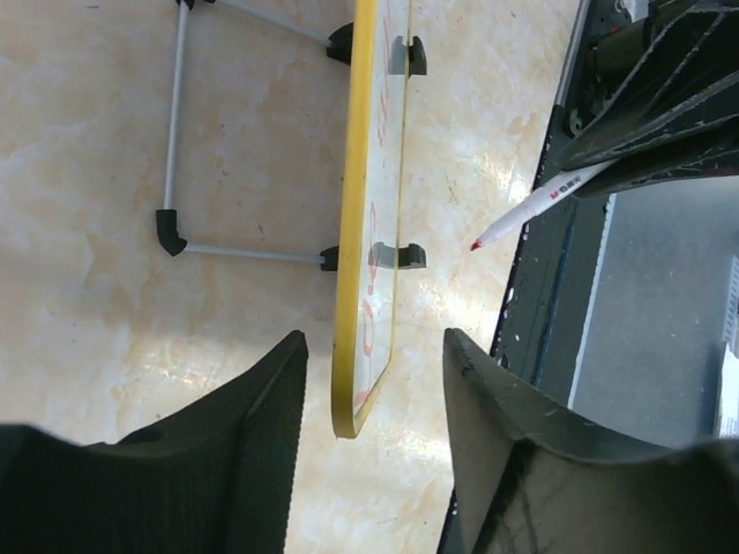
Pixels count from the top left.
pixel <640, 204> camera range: 59.4 cm.
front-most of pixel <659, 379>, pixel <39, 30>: Pixel <39, 30>.
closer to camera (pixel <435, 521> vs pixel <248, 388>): Pixel <248, 388>.
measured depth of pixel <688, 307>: 66.5 cm.
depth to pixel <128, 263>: 26.6 cm.
